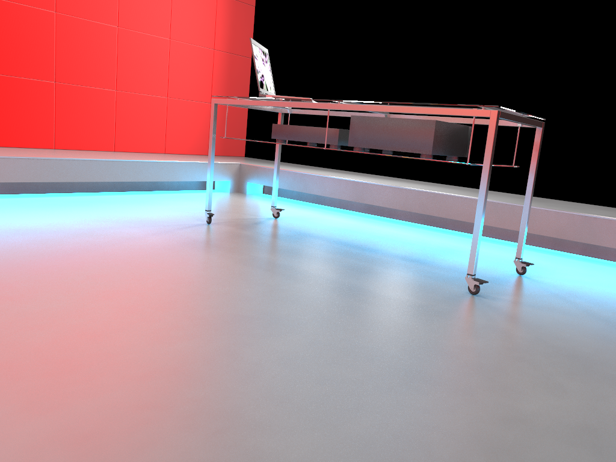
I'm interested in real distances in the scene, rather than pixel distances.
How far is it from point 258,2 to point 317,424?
16.7 ft

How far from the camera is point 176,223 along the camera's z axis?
2.87 m

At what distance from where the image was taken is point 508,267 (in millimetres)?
2521

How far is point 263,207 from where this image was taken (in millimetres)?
3803

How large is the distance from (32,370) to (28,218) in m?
1.77

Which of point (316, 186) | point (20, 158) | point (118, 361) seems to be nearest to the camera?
point (118, 361)

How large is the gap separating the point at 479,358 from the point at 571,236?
5.99ft

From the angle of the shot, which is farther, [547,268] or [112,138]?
[112,138]

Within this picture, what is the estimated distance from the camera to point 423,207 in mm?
3442

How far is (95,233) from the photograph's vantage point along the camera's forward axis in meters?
2.45

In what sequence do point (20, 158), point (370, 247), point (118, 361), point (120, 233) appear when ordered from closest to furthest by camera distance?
1. point (118, 361)
2. point (120, 233)
3. point (370, 247)
4. point (20, 158)

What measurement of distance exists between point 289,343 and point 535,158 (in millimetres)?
1519

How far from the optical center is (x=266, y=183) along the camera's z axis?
4.33 m

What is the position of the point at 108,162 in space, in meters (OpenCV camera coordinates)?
(-1.34, -0.46, 3.59)

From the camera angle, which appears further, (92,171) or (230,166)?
(230,166)

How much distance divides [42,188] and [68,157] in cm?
31

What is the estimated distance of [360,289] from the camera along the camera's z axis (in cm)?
193

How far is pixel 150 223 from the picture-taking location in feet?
9.20

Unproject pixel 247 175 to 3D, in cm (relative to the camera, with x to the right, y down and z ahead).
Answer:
(-51, -46, 446)

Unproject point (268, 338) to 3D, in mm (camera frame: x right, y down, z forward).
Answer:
(-102, 279, 1387)

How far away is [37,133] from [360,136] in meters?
2.75

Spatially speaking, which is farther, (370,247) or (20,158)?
(20,158)

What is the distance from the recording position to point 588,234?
2.83m
